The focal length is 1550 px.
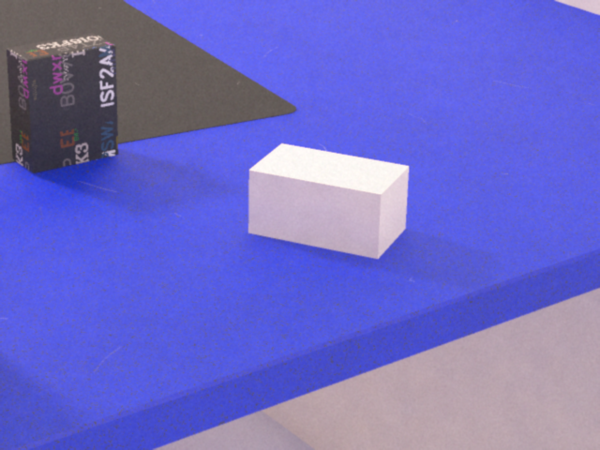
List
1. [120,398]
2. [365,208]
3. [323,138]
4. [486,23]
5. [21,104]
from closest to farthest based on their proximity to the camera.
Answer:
[120,398] < [365,208] < [21,104] < [323,138] < [486,23]

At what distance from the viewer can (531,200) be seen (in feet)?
3.438

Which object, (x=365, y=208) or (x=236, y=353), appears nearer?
(x=236, y=353)

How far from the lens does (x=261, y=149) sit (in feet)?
3.681

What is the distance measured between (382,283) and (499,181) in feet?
0.614

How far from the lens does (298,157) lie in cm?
99.1

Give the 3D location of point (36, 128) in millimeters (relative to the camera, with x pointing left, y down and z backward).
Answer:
(180, -66, -1056)

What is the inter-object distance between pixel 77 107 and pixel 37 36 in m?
0.309

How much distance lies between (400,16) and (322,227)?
20.48 inches

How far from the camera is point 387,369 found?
1868 mm

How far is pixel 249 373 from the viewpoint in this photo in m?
0.828

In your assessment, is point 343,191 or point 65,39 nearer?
point 343,191

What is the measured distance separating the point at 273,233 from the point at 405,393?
90.2 cm

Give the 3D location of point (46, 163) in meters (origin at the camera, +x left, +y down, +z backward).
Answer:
(0.175, -0.042, -1.070)

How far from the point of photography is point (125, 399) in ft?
2.610

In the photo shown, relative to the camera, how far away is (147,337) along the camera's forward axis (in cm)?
85.8

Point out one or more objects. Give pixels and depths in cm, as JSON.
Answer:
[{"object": "block", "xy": [328, 200], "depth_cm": 95.6}]

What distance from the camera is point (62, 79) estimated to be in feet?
3.458
